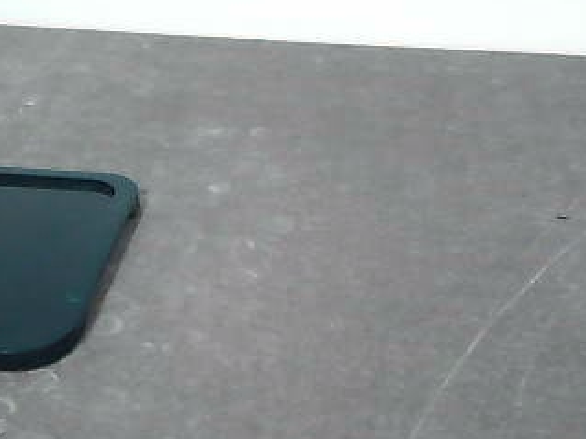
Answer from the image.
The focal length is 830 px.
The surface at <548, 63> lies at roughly 0.68 m from the camera.
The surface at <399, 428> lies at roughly 0.30 m from the camera.
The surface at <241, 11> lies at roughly 0.70 m from the camera.
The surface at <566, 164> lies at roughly 0.51 m from the camera.
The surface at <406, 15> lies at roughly 0.70 m from the camera.
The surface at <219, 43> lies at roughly 0.69 m from the camera.
